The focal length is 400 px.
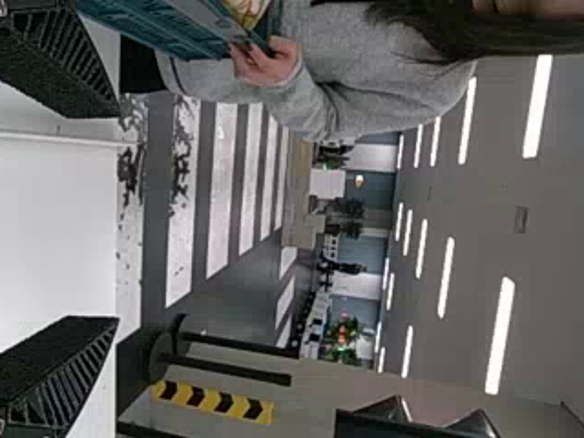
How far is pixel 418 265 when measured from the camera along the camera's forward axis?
873.1cm

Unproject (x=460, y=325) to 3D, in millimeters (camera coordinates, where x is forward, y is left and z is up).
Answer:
(5382, -2205, -1405)

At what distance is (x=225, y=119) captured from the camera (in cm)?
336.6

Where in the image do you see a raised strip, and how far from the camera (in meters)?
(28, 134), 0.444 meters

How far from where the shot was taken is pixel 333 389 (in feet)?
9.143

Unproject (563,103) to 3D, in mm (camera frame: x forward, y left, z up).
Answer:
(3375, -2192, 944)

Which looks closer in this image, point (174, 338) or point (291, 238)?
point (174, 338)

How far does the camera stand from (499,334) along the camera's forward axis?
4.044m

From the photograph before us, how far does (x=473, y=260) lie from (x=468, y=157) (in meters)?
1.605

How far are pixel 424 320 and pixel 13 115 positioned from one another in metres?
7.872

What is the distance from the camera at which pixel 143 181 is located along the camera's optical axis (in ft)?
7.046

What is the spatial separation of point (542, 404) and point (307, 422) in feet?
5.476

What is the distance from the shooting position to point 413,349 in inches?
320.86

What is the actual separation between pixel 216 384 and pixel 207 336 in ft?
1.235

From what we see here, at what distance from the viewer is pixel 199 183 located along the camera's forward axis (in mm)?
2965

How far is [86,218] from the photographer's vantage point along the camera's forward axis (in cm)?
59.0

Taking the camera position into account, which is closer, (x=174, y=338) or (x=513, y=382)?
(x=174, y=338)

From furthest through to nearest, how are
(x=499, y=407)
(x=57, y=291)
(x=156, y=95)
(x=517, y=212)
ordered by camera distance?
1. (x=517, y=212)
2. (x=499, y=407)
3. (x=156, y=95)
4. (x=57, y=291)
